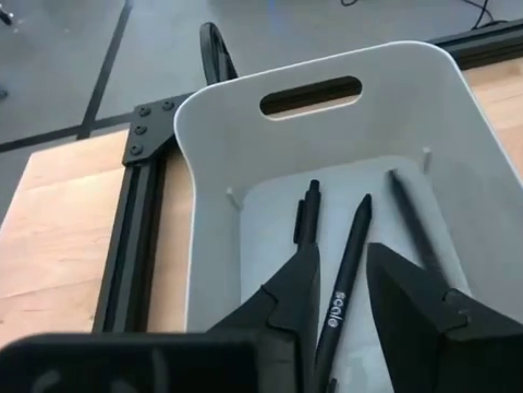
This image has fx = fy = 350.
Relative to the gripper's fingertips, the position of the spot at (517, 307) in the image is lower.
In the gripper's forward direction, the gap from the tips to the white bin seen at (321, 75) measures 10.0 cm.
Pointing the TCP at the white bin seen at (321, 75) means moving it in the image up.
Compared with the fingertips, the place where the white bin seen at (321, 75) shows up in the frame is higher.
